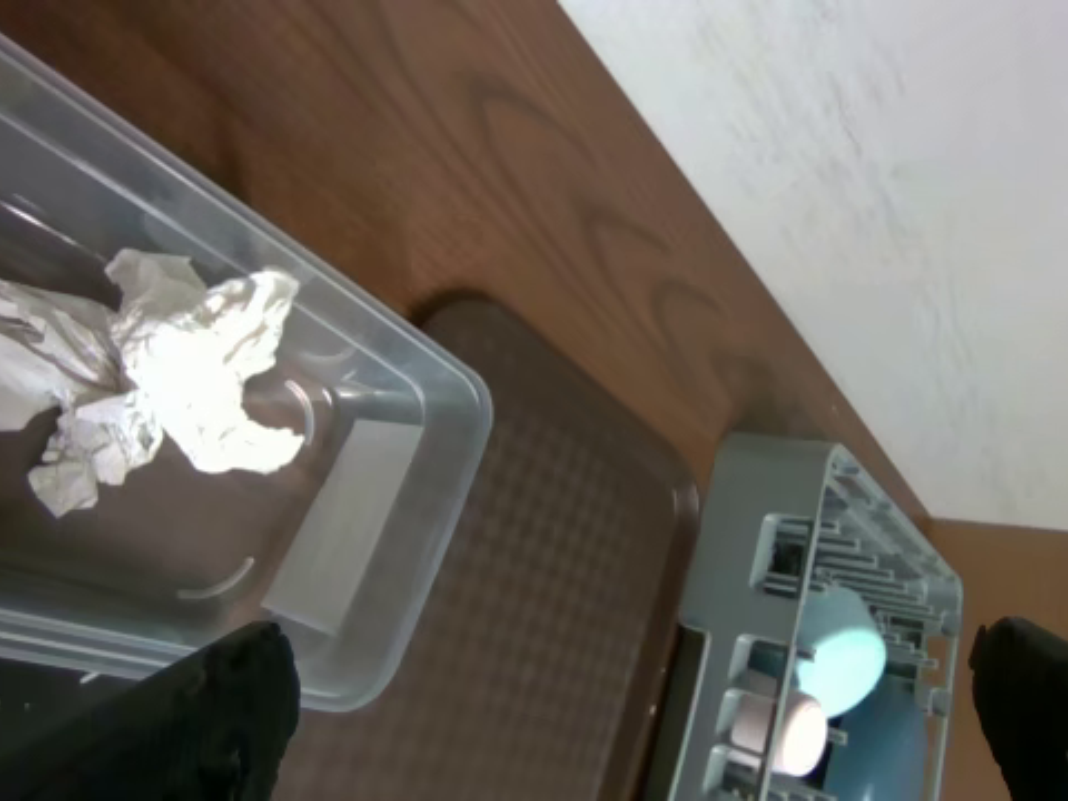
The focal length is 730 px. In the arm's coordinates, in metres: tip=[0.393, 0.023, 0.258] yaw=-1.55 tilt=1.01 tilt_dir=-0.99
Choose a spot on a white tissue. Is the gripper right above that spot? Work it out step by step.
White tissue: pixel (25, 352)
Going straight down, the gripper lands at: (25, 494)
Offset right in the image ≈ -0.010 m
Offset up in the image ≈ 0.048 m
Image right, in the arm's axes = (cos(yaw), sin(yaw)) = (cos(-1.55), sin(-1.55)) = (0.021, -1.000)
Image up, in the arm's axes = (-sin(yaw), cos(yaw)) = (1.000, 0.021)
Move = offset right × image right + offset up × image up = -0.010 × (0.021, -1.000) + 0.048 × (1.000, 0.021) = (0.048, 0.011) m
Target = tip + move = (0.393, 0.023) + (0.048, 0.011) = (0.441, 0.034) m
Length of the move = √(0.048² + 0.011²) = 0.049 m
Lined up (within 0.02 m)? 0.049 ≥ 0.02, so no
